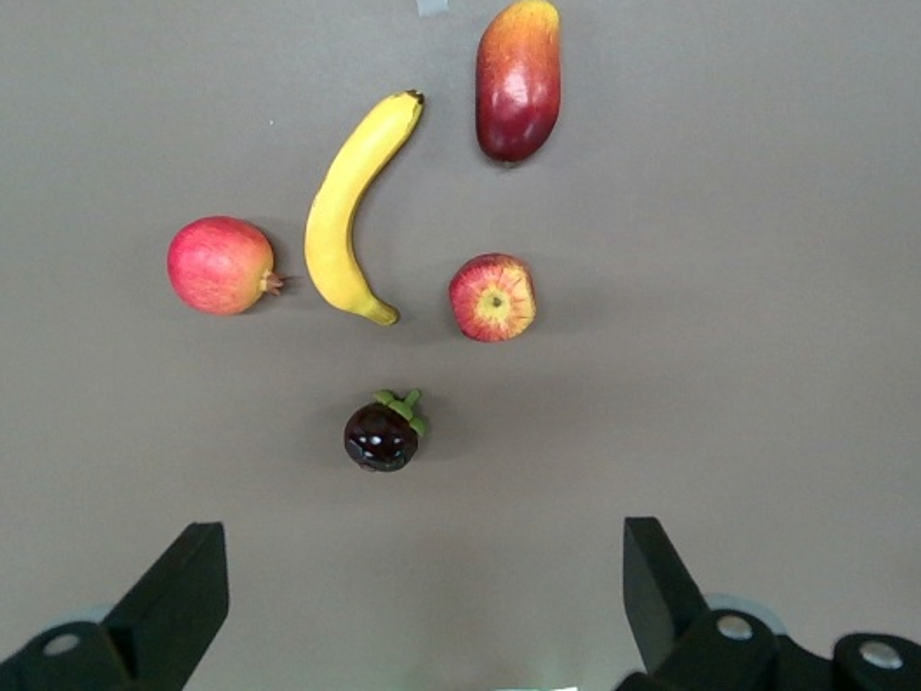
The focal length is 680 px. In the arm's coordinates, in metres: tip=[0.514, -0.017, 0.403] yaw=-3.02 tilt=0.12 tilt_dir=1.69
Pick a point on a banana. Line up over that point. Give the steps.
Banana: at (336, 274)
Spot straight below the gripper: (459, 255)
Gap right in the image ≈ -0.095 m
Gap up in the image ≈ -0.006 m
Image right, in the arm's axes = (cos(yaw), sin(yaw)) = (cos(-3.02), sin(-3.02)) = (-0.993, -0.121)
Image up, in the arm's axes = (-sin(yaw), cos(yaw)) = (0.121, -0.993)
Move = gap right * image right + gap up * image up = -0.095 * (-0.993, -0.121) + (-0.006) * (0.121, -0.993) = (0.094, 0.017) m
Target = tip + move = (0.514, -0.017) + (0.094, 0.017) = (0.608, 0.000) m
Length of the move = sqrt(0.094^2 + 0.017^2) = 0.096 m
Lined up already (within 0.02 m)? 0.096 >= 0.02, so no
